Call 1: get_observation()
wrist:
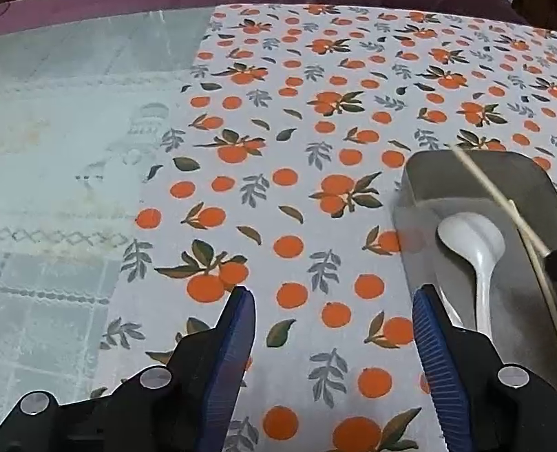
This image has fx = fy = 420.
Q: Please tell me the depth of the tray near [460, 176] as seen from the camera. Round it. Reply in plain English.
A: 32 centimetres or so.
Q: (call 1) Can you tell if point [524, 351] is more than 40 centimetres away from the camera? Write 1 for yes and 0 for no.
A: 0
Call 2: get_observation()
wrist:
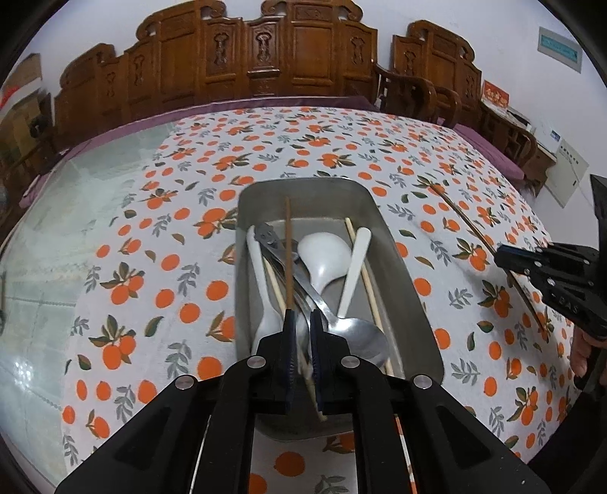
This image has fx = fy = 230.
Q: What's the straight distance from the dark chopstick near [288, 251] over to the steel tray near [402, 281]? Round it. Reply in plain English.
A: Best guess: 10 centimetres.
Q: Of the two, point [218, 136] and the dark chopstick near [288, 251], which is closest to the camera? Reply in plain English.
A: Pretty sure it's the dark chopstick near [288, 251].
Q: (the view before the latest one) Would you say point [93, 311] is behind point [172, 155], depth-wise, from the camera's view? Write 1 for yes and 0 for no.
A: 0
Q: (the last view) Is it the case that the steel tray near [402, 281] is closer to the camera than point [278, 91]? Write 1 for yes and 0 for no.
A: 1
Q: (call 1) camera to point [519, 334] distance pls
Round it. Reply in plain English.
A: Somewhere near 25 centimetres.
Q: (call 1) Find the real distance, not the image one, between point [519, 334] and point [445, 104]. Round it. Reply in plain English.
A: ~28 centimetres
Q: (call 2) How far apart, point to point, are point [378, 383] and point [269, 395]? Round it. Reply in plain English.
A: It comes to 3 centimetres.
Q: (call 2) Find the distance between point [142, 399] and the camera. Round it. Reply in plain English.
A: Roughly 13 centimetres.
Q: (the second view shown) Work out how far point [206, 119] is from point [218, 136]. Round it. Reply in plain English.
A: approx 14 centimetres
